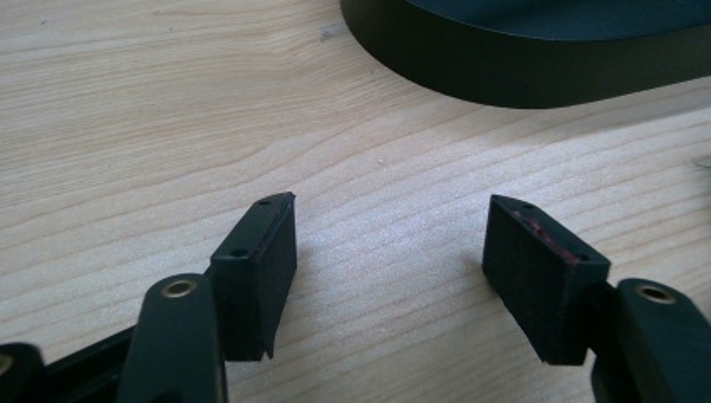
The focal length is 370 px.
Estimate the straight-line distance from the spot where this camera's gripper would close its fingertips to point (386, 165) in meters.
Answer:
0.024

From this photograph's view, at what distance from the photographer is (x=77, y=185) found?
0.122 metres

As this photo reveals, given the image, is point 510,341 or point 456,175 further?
point 456,175

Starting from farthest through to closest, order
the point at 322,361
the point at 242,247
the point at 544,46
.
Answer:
the point at 544,46 > the point at 322,361 > the point at 242,247

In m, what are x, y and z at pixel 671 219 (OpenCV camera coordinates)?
(0.101, 0.005, 0.116)

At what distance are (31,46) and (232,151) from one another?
112mm

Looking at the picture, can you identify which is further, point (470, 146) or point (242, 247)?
point (470, 146)

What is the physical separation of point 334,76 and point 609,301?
0.121 m

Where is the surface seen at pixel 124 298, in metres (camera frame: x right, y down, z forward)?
(-0.066, 0.027, 0.103)

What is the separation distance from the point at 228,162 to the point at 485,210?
8.8 centimetres

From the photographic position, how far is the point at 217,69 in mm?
150

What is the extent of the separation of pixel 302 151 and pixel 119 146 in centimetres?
6.6

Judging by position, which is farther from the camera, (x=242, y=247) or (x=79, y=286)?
(x=79, y=286)

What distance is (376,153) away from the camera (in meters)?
0.128

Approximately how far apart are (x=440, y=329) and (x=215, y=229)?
2.88 inches

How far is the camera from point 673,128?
13.5 centimetres

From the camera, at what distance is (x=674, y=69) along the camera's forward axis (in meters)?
0.137

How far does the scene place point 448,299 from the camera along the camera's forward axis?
4.05 inches

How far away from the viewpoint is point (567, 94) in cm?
13.4

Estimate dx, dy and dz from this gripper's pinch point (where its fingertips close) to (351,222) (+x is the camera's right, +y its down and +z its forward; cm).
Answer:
(-1.1, -0.1, 0.2)

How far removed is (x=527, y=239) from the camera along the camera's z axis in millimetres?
75

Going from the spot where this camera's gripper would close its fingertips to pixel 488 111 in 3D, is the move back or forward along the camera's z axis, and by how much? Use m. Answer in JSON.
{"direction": "forward", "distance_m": 0.025}

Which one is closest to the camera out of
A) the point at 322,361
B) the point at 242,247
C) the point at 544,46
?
the point at 242,247

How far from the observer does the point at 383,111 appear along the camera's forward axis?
0.454 feet

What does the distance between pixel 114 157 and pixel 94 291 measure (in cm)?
4.9

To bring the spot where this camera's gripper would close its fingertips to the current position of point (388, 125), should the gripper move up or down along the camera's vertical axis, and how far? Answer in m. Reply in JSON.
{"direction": "up", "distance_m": 0.036}

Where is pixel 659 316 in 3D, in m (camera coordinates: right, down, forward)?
(0.047, 0.018, 0.056)
